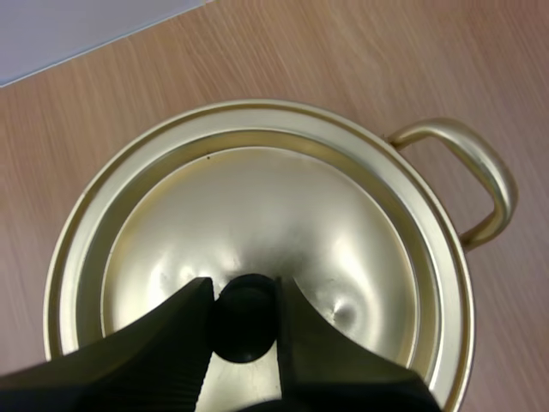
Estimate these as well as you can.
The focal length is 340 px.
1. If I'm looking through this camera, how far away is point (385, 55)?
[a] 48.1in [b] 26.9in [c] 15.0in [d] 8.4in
[d] 8.4in
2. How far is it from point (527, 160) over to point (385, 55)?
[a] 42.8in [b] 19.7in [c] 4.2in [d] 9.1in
[c] 4.2in
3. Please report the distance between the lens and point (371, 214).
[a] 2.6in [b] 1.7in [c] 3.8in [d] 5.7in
[d] 5.7in
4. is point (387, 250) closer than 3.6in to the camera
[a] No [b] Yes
[a] No
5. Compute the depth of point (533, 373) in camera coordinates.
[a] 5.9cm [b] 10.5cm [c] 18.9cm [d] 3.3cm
[c] 18.9cm
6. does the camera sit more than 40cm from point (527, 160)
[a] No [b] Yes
[a] No
